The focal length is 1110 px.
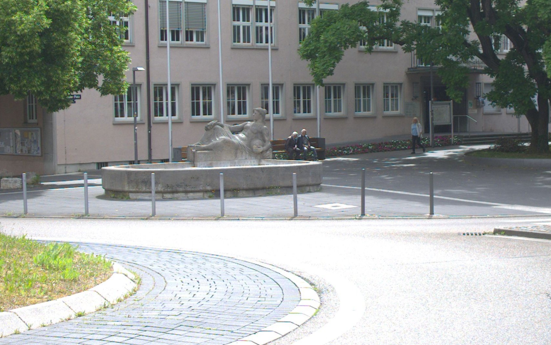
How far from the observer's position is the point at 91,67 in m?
38.3

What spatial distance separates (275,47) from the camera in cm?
5085

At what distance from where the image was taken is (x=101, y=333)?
903 cm

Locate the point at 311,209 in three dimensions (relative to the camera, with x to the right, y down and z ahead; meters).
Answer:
(0.83, 0.85, 25.48)

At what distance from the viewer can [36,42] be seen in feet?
102

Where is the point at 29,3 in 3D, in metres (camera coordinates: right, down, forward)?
(-7.23, -4.94, 32.68)

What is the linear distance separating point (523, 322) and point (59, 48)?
26225mm

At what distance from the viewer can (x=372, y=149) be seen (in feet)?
163

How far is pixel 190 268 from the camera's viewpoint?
14319mm

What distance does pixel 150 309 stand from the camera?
10.5m

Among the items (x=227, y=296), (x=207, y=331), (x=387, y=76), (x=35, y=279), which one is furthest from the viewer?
(x=387, y=76)

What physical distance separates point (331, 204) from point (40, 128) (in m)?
23.3

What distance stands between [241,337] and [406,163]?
34135mm

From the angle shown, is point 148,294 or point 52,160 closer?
point 148,294

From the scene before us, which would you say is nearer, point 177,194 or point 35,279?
point 35,279

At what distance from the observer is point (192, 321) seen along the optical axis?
9861 mm

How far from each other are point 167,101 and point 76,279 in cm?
3698

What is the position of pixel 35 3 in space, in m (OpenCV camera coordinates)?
(-6.83, -4.79, 31.69)

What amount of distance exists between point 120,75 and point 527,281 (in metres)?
25.5

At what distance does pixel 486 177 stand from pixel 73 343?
2725 centimetres

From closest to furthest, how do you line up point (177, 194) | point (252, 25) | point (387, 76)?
point (177, 194) < point (252, 25) < point (387, 76)

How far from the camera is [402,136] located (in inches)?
2193

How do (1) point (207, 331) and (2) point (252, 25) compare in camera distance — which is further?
(2) point (252, 25)
